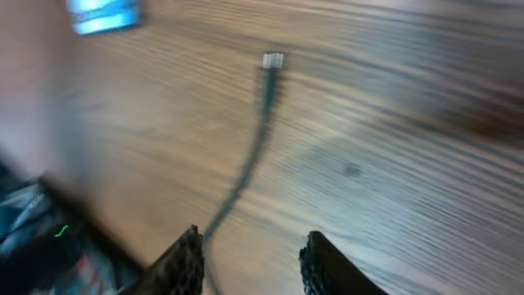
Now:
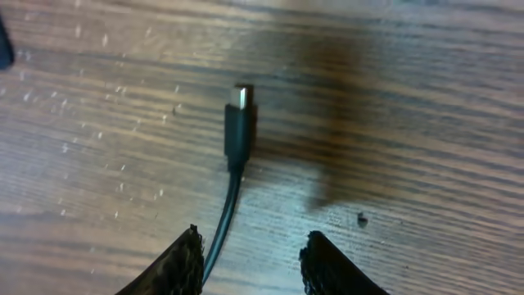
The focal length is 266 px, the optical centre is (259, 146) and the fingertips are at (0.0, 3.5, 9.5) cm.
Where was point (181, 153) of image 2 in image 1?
[233, 98]
